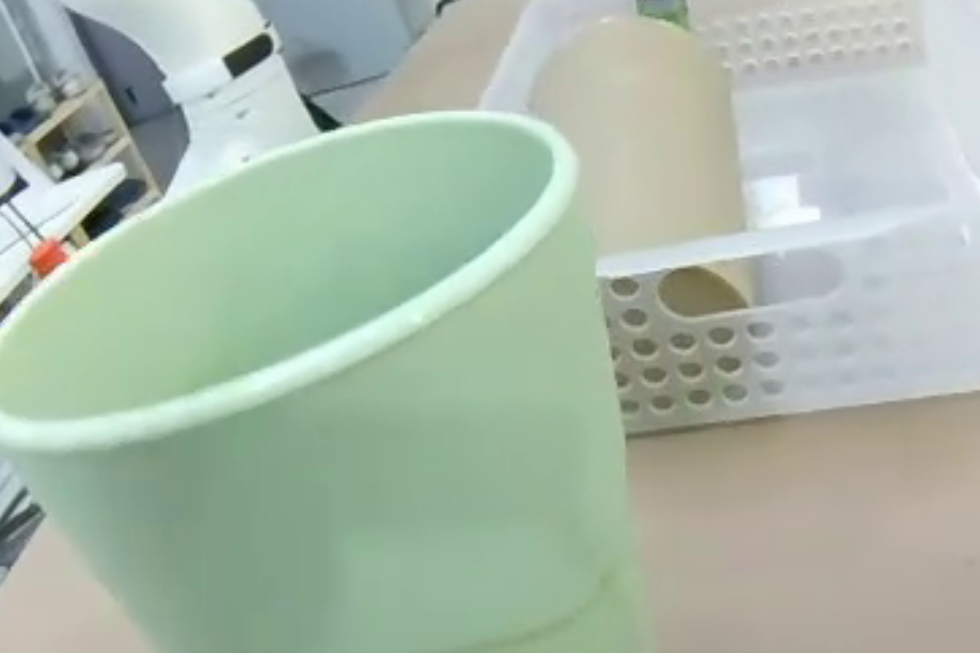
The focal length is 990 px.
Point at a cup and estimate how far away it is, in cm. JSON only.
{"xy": [307, 407], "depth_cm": 8.2}
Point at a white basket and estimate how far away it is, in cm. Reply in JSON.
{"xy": [921, 247], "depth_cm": 24.7}
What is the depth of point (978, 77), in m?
0.350
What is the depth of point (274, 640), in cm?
10.0
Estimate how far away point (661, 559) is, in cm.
28.1
